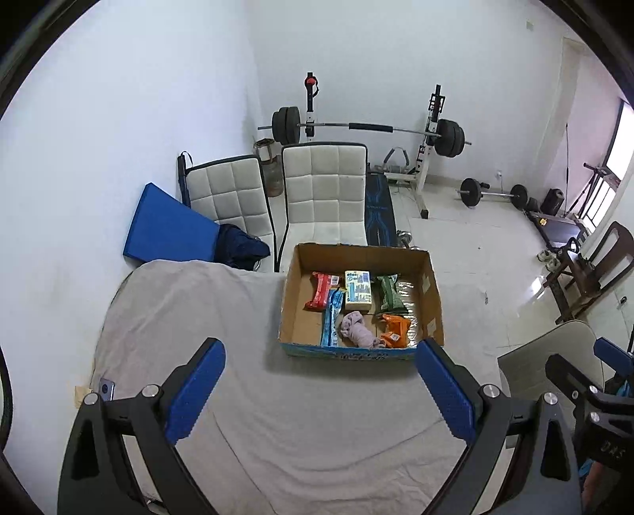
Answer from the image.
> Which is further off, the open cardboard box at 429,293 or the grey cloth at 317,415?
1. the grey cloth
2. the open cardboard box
2
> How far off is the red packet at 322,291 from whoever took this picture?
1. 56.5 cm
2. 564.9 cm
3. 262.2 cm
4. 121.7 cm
1
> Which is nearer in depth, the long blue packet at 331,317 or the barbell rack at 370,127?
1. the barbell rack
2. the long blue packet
2
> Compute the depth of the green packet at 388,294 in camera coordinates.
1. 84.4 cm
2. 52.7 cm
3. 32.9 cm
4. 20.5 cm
2
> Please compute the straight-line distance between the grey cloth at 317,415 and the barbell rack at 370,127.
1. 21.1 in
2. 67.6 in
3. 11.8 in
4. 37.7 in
2
